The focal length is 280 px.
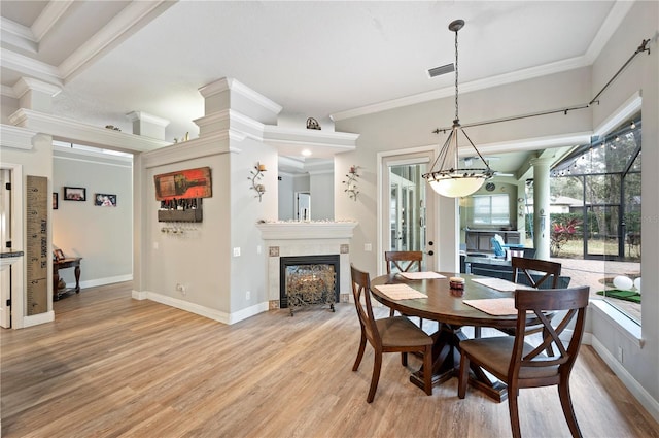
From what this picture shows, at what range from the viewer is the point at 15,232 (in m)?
3.49

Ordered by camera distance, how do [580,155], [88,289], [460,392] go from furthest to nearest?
1. [88,289]
2. [580,155]
3. [460,392]

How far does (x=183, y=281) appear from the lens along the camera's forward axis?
4277 millimetres

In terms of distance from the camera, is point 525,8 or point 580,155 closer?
point 525,8

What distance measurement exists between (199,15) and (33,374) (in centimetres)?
349

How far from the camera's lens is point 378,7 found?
7.86 feet

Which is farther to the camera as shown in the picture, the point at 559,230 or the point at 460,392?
the point at 559,230

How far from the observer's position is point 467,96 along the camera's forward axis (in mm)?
3766

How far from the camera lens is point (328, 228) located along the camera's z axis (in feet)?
14.6

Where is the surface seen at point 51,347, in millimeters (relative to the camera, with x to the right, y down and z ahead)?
(-2957, 1372, 3016)

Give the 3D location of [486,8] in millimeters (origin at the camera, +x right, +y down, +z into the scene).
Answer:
(1342, -1795, 2418)

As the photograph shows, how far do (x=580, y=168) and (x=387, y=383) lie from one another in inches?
138

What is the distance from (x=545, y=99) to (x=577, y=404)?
3.13 meters

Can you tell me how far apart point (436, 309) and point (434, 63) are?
2.76 m

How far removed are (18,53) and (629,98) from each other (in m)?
6.07

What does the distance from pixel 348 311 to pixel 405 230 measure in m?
1.57

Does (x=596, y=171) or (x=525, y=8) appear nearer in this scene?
(x=525, y=8)

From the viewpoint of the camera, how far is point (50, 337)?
3273mm

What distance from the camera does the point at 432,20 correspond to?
2.55m

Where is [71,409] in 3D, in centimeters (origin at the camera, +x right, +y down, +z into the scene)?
(-188, 139, 206)

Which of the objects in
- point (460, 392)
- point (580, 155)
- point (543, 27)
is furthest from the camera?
point (580, 155)

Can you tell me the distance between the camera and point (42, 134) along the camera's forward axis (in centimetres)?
364

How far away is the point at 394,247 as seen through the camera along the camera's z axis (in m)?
4.55
